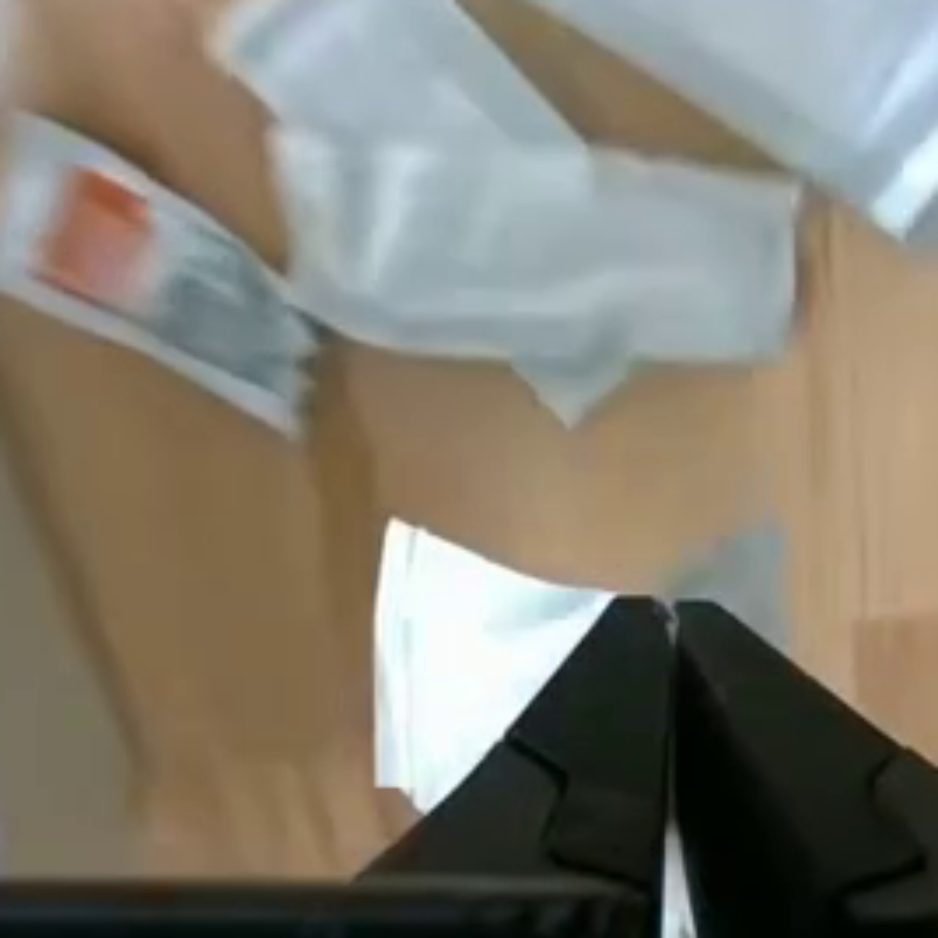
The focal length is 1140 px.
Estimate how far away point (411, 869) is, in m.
0.060
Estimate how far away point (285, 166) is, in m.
0.179
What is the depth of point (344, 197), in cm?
17.8
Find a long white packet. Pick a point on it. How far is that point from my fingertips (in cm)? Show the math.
Where the fingertips would meet: pixel (681, 673), depth: about 11.0 cm
Long white packet: pixel (484, 253), depth: about 17.6 cm
Forward = object depth - fingertip depth = 17.6 - 11.0 = 6.6 cm
Right of the fingertips: about -2.4 cm
Down from the fingertips: about -5.3 cm
Straight-line distance = sqrt(forward^2 + right^2 + down^2) = sqrt(6.6^2 + (-2.4)^2 + (-5.3)^2) = 8.8 cm
